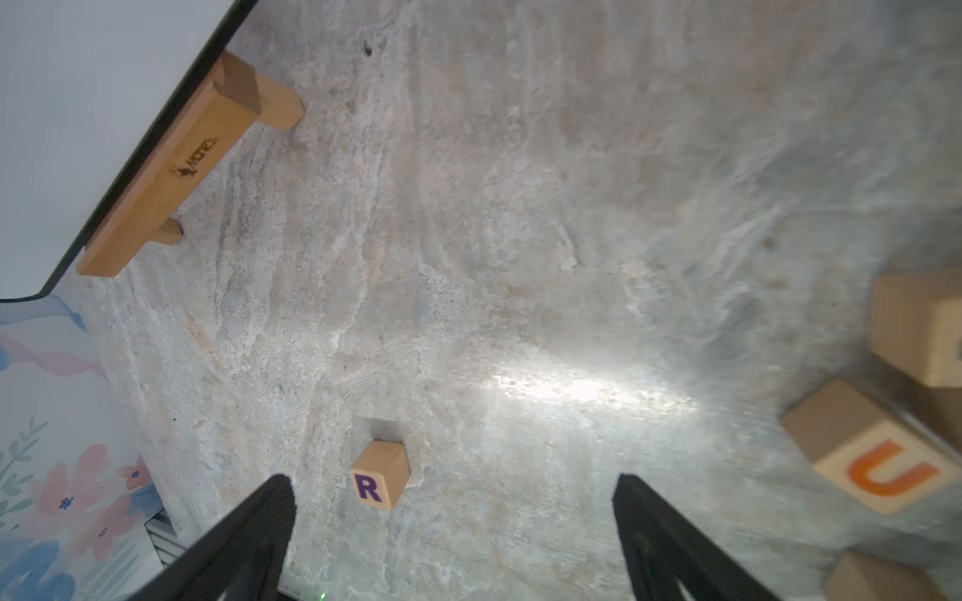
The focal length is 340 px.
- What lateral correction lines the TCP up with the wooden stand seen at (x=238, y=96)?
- 10.0 cm left
